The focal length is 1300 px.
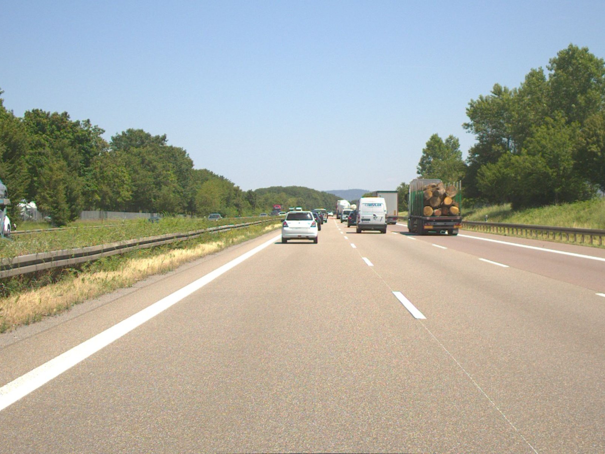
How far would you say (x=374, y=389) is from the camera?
1097 centimetres

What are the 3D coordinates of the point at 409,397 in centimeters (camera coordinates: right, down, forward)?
(87, 137, 1051)

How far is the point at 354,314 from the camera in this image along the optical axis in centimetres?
1877

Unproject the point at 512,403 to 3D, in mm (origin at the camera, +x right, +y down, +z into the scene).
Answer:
(1661, 1389, 10250)

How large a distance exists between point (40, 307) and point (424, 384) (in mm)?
8952

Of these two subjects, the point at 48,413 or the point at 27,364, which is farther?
the point at 27,364

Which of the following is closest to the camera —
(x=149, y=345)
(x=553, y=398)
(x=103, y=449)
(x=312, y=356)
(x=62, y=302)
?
(x=103, y=449)

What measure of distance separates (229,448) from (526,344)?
7.19 meters

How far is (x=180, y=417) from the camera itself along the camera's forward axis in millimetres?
9576

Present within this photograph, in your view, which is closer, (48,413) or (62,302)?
(48,413)

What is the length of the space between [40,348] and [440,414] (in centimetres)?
595

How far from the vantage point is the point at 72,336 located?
50.4ft

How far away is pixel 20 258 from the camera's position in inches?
806

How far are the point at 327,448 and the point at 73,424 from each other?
6.58 feet

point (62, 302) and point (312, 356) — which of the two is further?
point (62, 302)

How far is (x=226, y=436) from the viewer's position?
8.66m

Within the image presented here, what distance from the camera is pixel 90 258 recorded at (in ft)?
87.6

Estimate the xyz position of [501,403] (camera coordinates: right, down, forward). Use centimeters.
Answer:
(158, 139, 1028)

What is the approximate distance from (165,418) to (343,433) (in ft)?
4.61

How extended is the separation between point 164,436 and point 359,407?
1858 millimetres

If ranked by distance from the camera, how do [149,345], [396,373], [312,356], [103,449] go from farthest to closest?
[149,345], [312,356], [396,373], [103,449]

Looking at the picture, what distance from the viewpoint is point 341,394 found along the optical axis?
35.3 ft

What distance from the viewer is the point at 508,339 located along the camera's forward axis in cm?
1541
